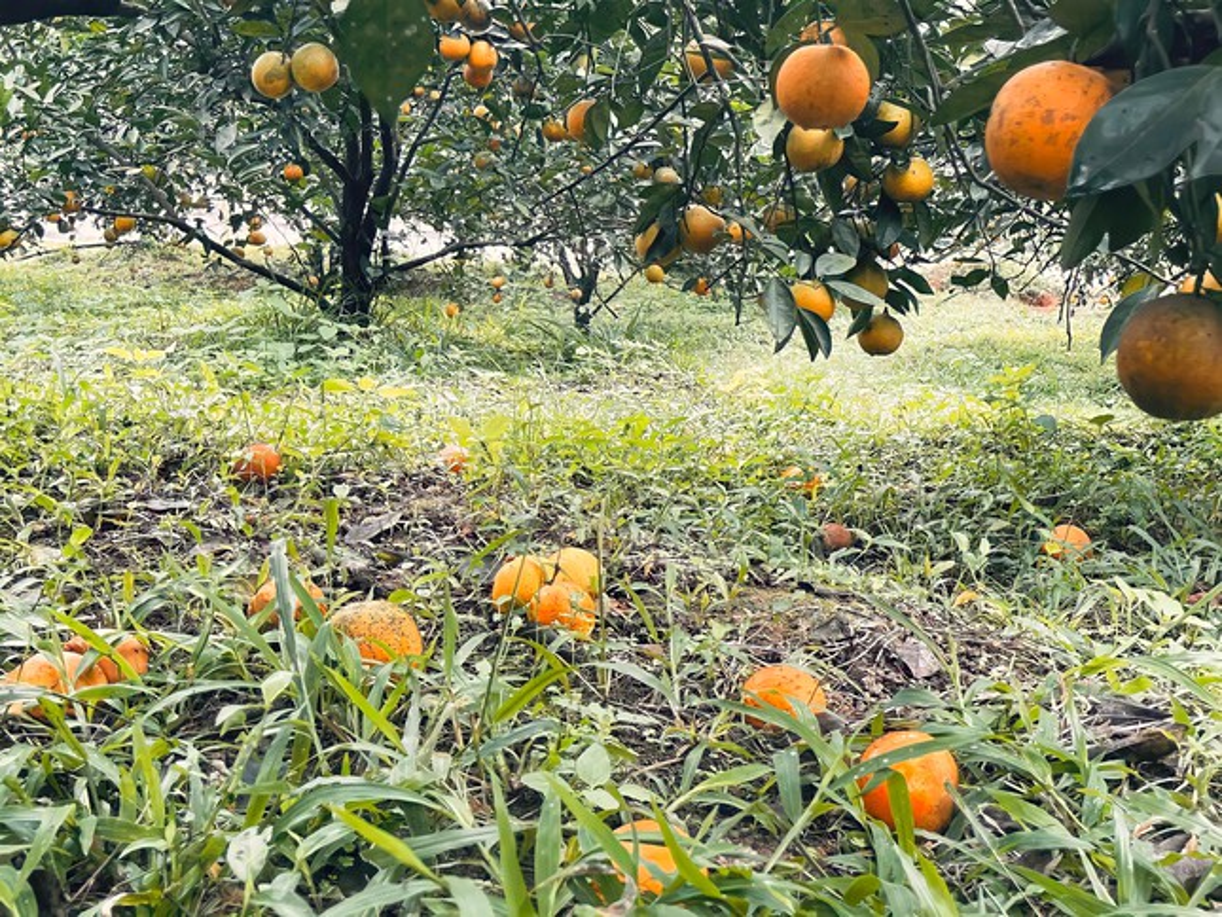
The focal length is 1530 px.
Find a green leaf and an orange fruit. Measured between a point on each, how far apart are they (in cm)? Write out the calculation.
Green leaf: pixel (995, 80), depth ~ 84.8 cm
Orange fruit: pixel (1042, 125), depth ~ 76.5 cm
Offset across the image ~ 4.3 cm
Depth offset = 84.8 - 76.5 = 8.3 cm
Total distance = sqrt(offset across the image**2 + depth offset**2) = sqrt(4.3**2 + 8.3**2) = 9.3 cm
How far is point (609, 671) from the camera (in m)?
1.202
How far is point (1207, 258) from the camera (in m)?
0.781
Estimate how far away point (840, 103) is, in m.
1.083
